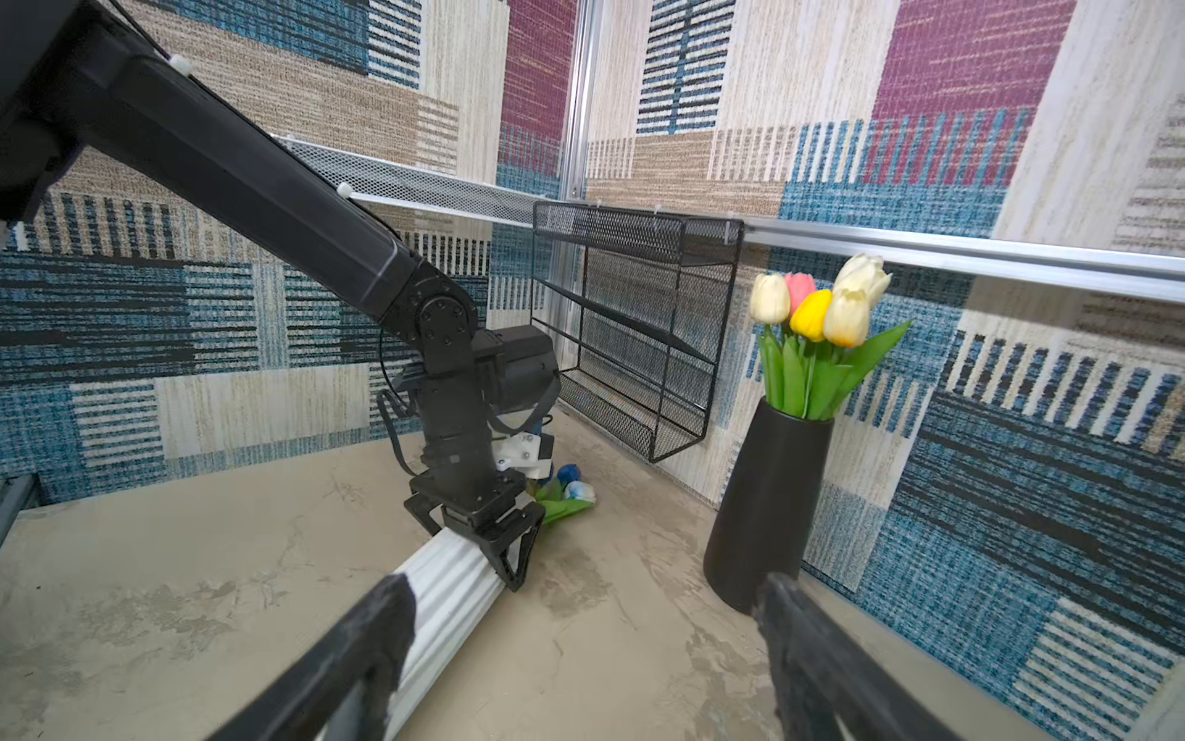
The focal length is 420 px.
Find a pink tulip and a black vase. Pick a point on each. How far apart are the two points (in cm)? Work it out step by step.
Pink tulip: at (800, 284), depth: about 39.3 cm
Black vase: at (771, 495), depth: about 41.8 cm
Offset in the image plane: about 19.4 cm
Depth offset = 41.8 - 39.3 = 2.5 cm
Straight-line distance = sqrt(offset in the image plane^2 + depth offset^2) = sqrt(19.4^2 + 2.5^2) = 19.6 cm
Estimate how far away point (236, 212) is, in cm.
24.2
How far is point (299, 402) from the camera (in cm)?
65.2
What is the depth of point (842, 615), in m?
0.47
